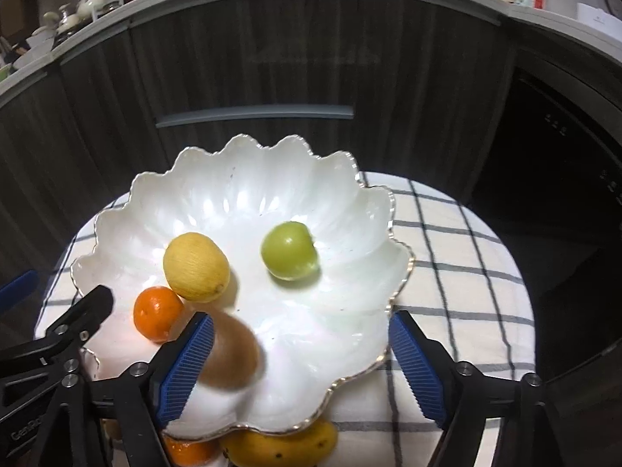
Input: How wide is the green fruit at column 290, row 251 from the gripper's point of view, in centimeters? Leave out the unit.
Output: 4.4
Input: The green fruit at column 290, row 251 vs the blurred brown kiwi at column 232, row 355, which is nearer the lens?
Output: blurred brown kiwi
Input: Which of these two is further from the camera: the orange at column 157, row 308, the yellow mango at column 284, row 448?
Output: orange
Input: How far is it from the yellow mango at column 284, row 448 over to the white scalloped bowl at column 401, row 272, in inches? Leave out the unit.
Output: 5.3
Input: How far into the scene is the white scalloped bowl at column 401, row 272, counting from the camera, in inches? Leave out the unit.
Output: 6.6
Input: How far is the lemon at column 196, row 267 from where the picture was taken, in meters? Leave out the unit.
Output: 0.187
